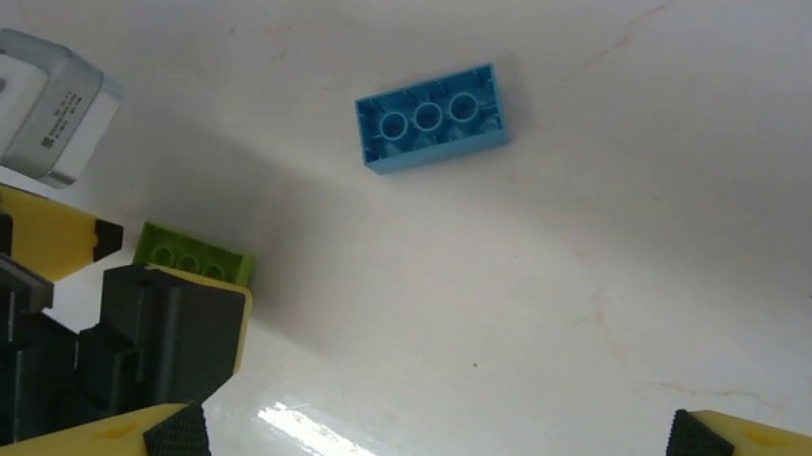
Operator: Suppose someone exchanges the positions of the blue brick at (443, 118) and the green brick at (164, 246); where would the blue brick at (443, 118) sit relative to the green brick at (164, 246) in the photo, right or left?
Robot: Left.
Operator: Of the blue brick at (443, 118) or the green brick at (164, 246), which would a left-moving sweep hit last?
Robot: The green brick.
